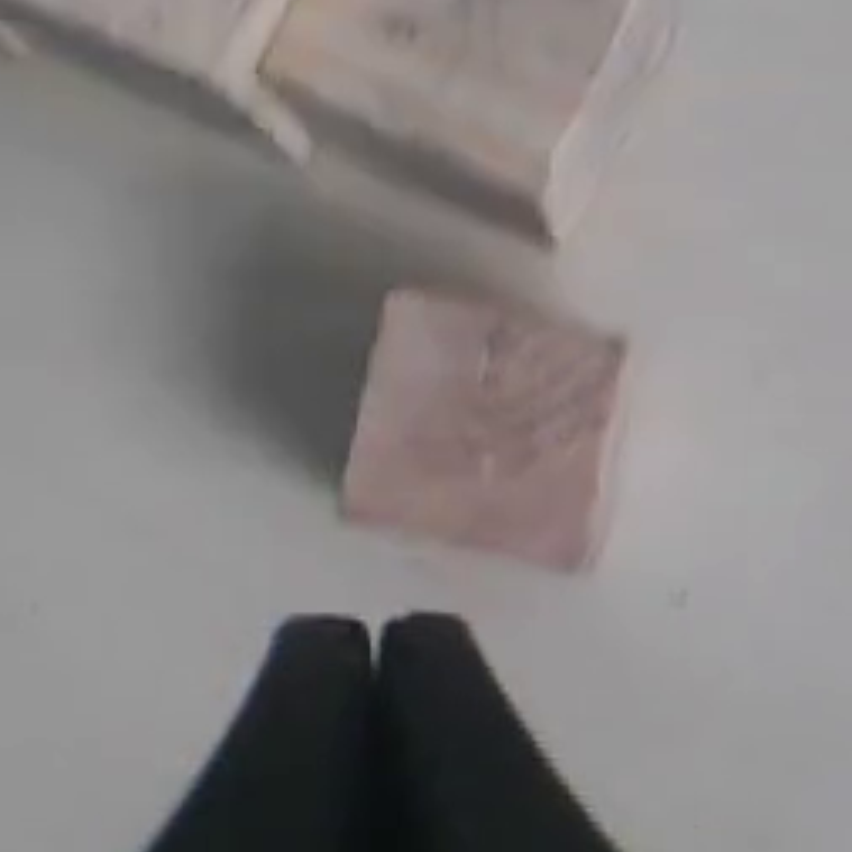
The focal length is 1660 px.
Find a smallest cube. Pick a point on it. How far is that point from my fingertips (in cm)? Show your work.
Where the fingertips would meet: at (387, 745), depth ≈ 12.0 cm
Smallest cube: at (486, 426), depth ≈ 25.0 cm
Forward = object depth - fingertip depth = 25.0 - 12.0 = 13.0 cm
Right of the fingertips ≈ 1.7 cm
Down from the fingertips ≈ -1.1 cm
Straight-line distance = √(forward² + right² + down²) = √(13.0² + 1.7² + (-1.1)²) = 13.2 cm
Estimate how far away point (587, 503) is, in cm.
24.5
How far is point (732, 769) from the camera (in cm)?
27.8
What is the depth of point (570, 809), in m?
0.090
